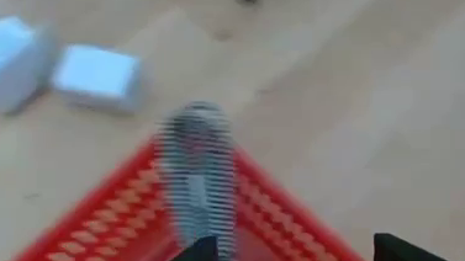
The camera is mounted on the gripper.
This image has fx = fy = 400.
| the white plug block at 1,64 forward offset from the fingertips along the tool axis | 5.5 in |
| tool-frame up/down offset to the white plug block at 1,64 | Up by 1.5 in |
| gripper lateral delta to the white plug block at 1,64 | Left by 6.2 in |
